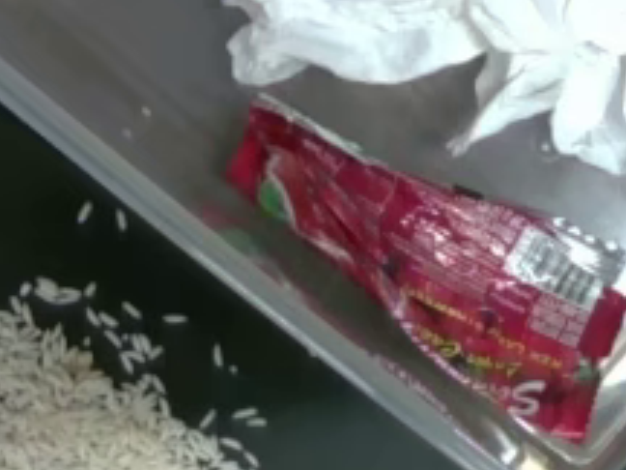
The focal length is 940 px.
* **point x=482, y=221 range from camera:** 29.8 centimeters.
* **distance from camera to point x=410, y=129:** 30.5 centimeters.
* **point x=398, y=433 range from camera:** 31.6 centimeters.
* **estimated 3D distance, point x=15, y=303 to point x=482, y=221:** 14.5 centimeters.
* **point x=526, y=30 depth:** 26.0 centimeters.
